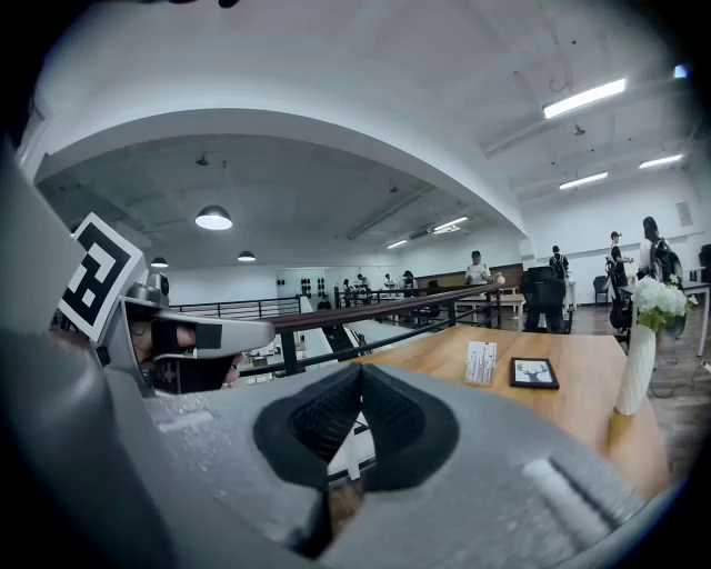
Compared with pixel <248, 167>, is pixel <411, 363> farther from the camera? (Y/N)
Answer:
N
Can you tell how far pixel <308, 288> is from the camera? Roughly is fine.
Answer:
approximately 5.1 metres
Can you tell how far pixel <310, 318> is from the camera? Roughly is fine.
Answer:
approximately 0.8 metres
I'd like the distance from the camera to pixel <427, 217>. Roughly is fine.
Answer:
approximately 5.1 metres
How much distance separates the camera from pixel <333, 201>? Roughly is fine.
Answer:
approximately 3.9 metres
Estimate how far from the lens pixel <420, 157> is. Roughly is fine.
Answer:
approximately 1.3 metres
